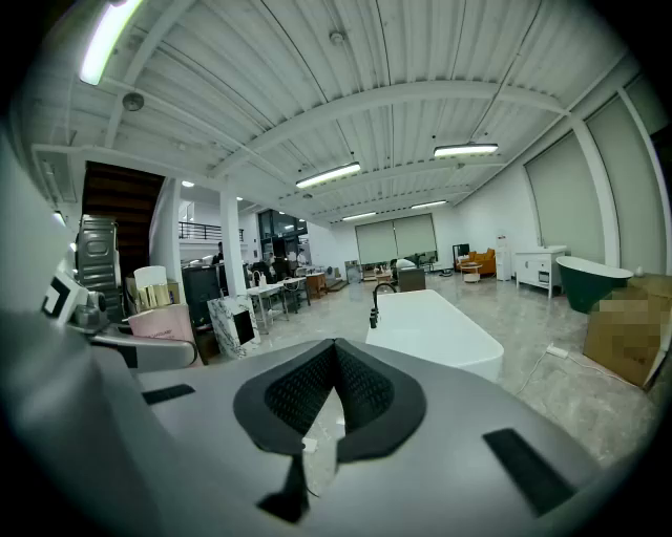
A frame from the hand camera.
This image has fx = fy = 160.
pixel (321, 218) z-depth - 5.51 meters
pixel (208, 327) → pixel (227, 221) length - 1.80 meters
range pixel (323, 312) to pixel (351, 315) - 0.73 meters
